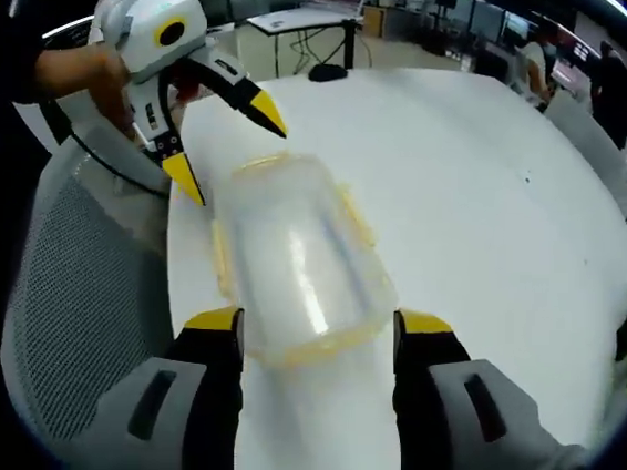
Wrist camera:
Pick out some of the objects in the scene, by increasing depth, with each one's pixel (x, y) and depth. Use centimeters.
- clear plastic container: [309, 281], 22.2 cm
- black computer mouse: [320, 72], 49.7 cm

